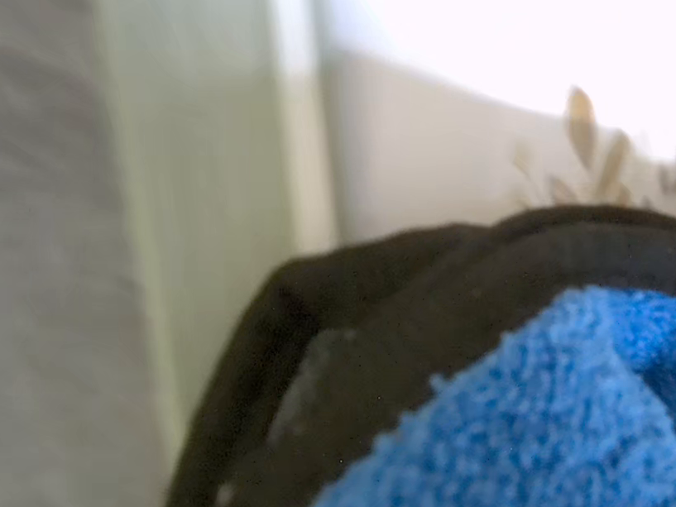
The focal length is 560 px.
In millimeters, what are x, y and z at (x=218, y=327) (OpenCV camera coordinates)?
(-16, 10, 88)

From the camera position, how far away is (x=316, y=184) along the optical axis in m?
0.085

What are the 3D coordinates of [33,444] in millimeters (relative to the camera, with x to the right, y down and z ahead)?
(-38, 25, 90)

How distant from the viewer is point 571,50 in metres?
0.088

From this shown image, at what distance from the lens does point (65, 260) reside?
0.088m

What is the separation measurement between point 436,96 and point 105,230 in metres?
0.049

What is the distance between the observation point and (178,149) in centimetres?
8.4

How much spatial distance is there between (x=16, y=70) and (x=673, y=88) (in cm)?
9.8

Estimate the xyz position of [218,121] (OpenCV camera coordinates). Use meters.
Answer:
(-0.014, -0.016, 0.084)

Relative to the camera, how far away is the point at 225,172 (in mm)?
85

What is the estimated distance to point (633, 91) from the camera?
0.295ft

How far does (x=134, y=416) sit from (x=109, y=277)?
19 mm

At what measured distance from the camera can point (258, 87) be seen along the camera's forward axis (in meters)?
0.083

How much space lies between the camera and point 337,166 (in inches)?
3.38

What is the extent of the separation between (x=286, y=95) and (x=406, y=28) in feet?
0.066

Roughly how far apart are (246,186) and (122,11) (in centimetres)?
2.4

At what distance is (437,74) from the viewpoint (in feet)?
0.282

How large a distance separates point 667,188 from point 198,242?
79mm
